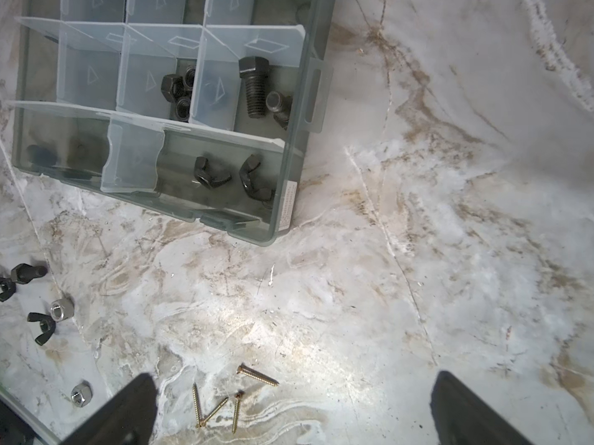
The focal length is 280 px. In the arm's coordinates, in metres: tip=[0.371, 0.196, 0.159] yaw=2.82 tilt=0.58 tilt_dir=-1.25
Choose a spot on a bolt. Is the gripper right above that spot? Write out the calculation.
Bolt: at (254, 66)
Spot straight below the gripper: (355, 292)
Gap right in the image ≈ -0.073 m
Gap up in the image ≈ 0.164 m
Image right, in the arm's axes = (cos(yaw), sin(yaw)) = (cos(2.82), sin(2.82)) = (-0.949, 0.316)
Image up, in the arm's axes = (-sin(yaw), cos(yaw)) = (-0.316, -0.949)
Move = gap right × image right + gap up × image up = -0.073 × (-0.949, 0.316) + 0.164 × (-0.316, -0.949) = (0.017, -0.179) m
Goal = tip + move = (0.371, 0.196) + (0.017, -0.179) = (0.388, 0.017) m
Length of the move = √(0.017² + (-0.179)²) = 0.180 m
Lined up (within 0.02 m)? 0.180 ≥ 0.02, so no
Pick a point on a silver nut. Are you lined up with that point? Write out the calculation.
Silver nut: at (62, 308)
Spot straight below the gripper: (355, 292)
Gap right in the image ≈ -0.338 m
Gap up in the image ≈ -0.042 m
Image right, in the arm's axes = (cos(yaw), sin(yaw)) = (cos(2.82), sin(2.82)) = (-0.949, 0.316)
Image up, in the arm's axes = (-sin(yaw), cos(yaw)) = (-0.316, -0.949)
Move = gap right × image right + gap up × image up = -0.338 × (-0.949, 0.316) + (-0.042) × (-0.316, -0.949) = (0.334, -0.067) m
Goal = tip + move = (0.371, 0.196) + (0.334, -0.067) = (0.705, 0.129) m
Length of the move = √(0.334² + (-0.067)²) = 0.341 m
Lined up (within 0.02 m)? 0.341 ≥ 0.02, so no
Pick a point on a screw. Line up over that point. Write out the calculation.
Screw: at (243, 369)
Spot straight below the gripper: (355, 292)
Gap right in the image ≈ -0.104 m
Gap up in the image ≈ -0.077 m
Image right, in the arm's axes = (cos(yaw), sin(yaw)) = (cos(2.82), sin(2.82)) = (-0.949, 0.316)
Image up, in the arm's axes = (-sin(yaw), cos(yaw)) = (-0.316, -0.949)
Move = gap right × image right + gap up × image up = -0.104 × (-0.949, 0.316) + (-0.077) × (-0.316, -0.949) = (0.123, 0.040) m
Goal = tip + move = (0.371, 0.196) + (0.123, 0.040) = (0.494, 0.236) m
Length of the move = √(0.123² + 0.040²) = 0.129 m
Lined up before the move (within 0.02 m)? 0.129 ≥ 0.02, so no
